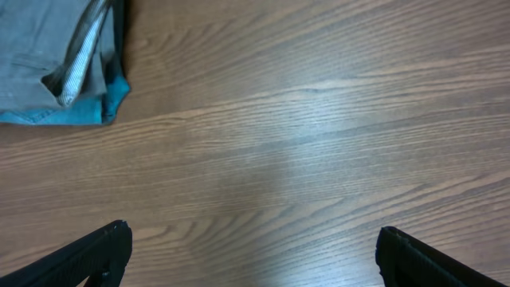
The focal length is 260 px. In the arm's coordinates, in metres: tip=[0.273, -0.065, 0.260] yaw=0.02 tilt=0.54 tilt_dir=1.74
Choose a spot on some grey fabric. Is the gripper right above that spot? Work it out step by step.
Grey fabric: pixel (50, 53)
Going straight down, the gripper lands at: (271, 183)
Error right in the image ≈ -0.239 m
Error up in the image ≈ 0.146 m
Image right, in the arm's axes = (cos(yaw), sin(yaw)) = (cos(0.02), sin(0.02)) = (1.000, 0.020)
Image up, in the arm's axes = (-sin(yaw), cos(yaw)) = (-0.020, 1.000)
Move = error right × image right + error up × image up = -0.239 × (1.000, 0.020) + 0.146 × (-0.020, 1.000) = (-0.242, 0.141) m
New position = tip + move = (0.273, -0.065) + (-0.242, 0.141) = (0.031, 0.076) m
Distance to move = √((-0.242)² + 0.141²) = 0.280 m
Lined up (within 0.02 m)? 0.280 ≥ 0.02, so no
